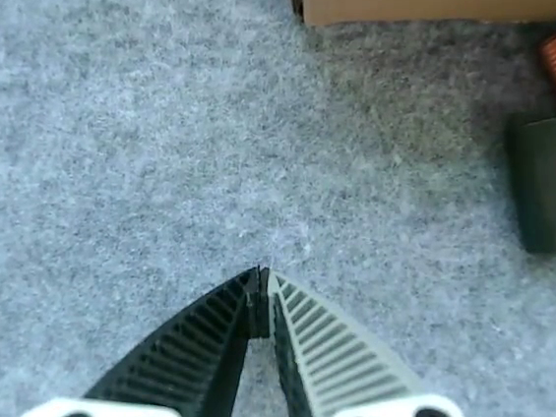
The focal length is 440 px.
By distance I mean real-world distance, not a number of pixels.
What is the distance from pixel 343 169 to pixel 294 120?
20 millimetres

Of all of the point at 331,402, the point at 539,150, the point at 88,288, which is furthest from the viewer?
the point at 88,288

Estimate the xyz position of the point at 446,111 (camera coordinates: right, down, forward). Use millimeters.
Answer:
(46, -27, 122)

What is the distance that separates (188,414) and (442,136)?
0.308 feet

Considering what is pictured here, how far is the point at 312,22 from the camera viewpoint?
0.124 m

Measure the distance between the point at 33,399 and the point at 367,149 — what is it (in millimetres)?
121

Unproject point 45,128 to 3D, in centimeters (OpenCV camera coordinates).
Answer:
(-6.7, -2.3, 13.0)

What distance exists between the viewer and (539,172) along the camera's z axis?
0.354 ft

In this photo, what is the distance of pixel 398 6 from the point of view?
114 mm

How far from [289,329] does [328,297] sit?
1.19 inches

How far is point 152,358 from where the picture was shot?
90 millimetres

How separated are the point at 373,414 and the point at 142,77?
0.106 metres

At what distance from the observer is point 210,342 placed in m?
0.096

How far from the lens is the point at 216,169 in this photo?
0.416 ft

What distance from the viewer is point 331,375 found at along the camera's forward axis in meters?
0.084

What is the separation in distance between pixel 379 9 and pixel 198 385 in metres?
0.100

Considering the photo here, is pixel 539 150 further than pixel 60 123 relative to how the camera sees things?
No

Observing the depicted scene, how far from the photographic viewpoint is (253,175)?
0.126 m

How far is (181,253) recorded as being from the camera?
128 millimetres

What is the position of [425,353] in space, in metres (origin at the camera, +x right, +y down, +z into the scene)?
(0.041, 0.040, 0.123)

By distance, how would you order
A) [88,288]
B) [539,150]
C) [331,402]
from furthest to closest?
[88,288]
[539,150]
[331,402]

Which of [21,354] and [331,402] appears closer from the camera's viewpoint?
[331,402]

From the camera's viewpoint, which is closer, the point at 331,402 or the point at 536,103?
the point at 331,402
